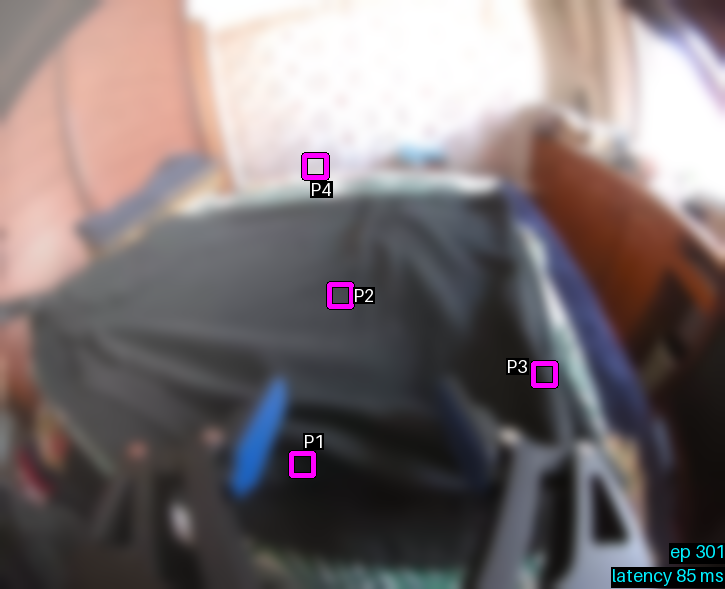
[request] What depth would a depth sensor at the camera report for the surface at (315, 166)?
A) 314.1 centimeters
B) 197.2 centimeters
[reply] B
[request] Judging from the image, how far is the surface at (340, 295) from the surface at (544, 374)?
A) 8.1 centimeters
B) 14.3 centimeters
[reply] B
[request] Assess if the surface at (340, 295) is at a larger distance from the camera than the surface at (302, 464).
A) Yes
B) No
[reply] A
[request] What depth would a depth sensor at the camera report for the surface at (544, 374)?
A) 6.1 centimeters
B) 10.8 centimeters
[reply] B
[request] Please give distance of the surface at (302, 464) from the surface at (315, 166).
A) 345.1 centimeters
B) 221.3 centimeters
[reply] B
